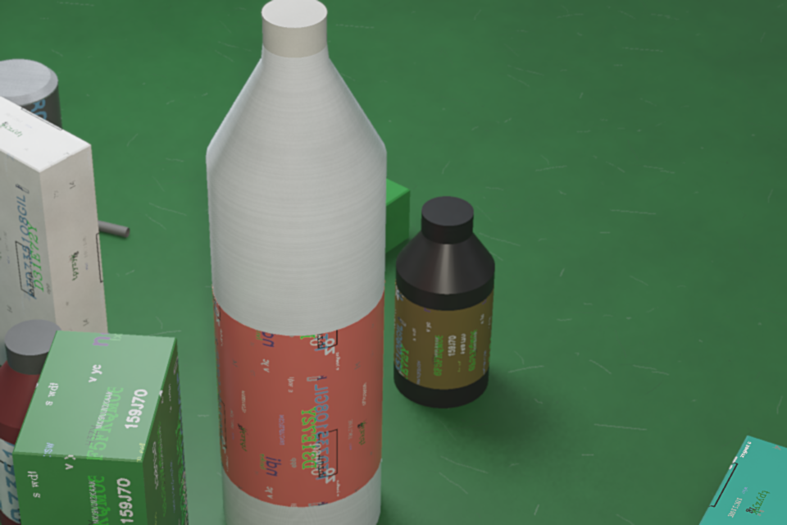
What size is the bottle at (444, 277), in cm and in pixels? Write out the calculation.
Real size ≈ 13.0 cm
Edges: (441, 408), (447, 196)
Size in pixels = √((447 − 441)² + (408 − 196)²) = 212 px
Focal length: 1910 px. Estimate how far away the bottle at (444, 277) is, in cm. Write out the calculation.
Distance from the camera = focal length × real size ÷ size in pixels = 1910 × 13.0 ÷ 212 = 117.1 cm
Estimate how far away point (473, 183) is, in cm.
133.3
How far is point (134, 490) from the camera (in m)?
0.87
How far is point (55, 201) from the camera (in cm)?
105.2
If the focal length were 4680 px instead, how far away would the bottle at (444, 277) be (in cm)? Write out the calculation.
Distance from the camera = focal length × real size ÷ size in pixels = 4680 × 13.0 ÷ 212 = 287.0 cm
